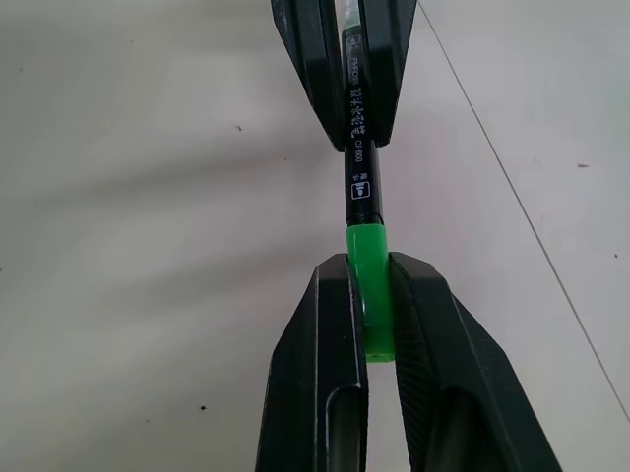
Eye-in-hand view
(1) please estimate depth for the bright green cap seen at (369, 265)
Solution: 0.094m
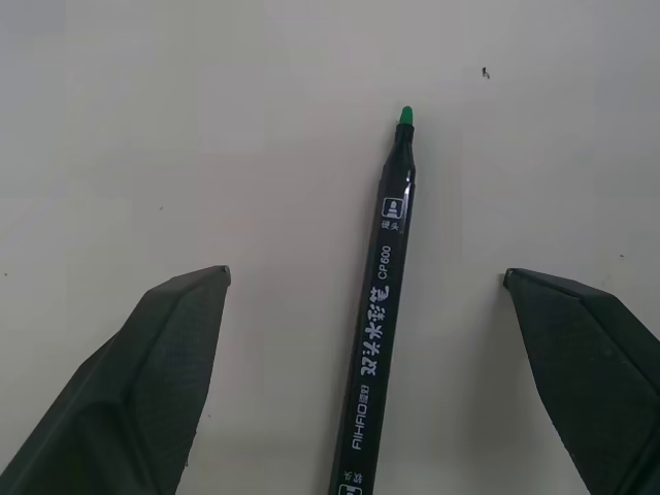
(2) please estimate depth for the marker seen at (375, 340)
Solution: 0.103m
